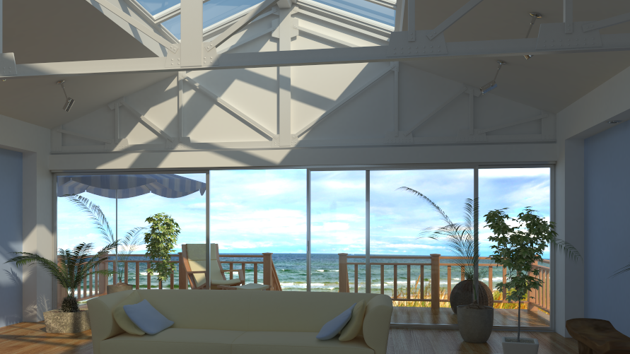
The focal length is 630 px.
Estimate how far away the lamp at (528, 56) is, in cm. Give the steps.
Edges: (535, 12), (527, 59)
True size ≈ 38.0 cm
Size in pixels = sqrt((535 - 527)^2 + (59 - 12)^2) = 48 px
Depth = focal length * true size / size in pixels = 630 * 38.0 / 48 = 498.8 cm
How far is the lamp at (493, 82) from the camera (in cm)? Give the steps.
Edges: (504, 61), (483, 94)
True size ≈ 39.5 cm
Size in pixels = sqrt((504 - 483)^2 + (94 - 61)^2) = 39 px
Depth = focal length * true size / size in pixels = 630 * 39.5 / 39 = 638.1 cm
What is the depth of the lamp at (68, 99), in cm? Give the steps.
Edges: (61, 80), (68, 112)
True size ≈ 37.2 cm
Size in pixels = sqrt((68 - 61)^2 + (112 - 80)^2) = 33 px
Depth = focal length * true size / size in pixels = 630 * 37.2 / 33 = 710.2 cm
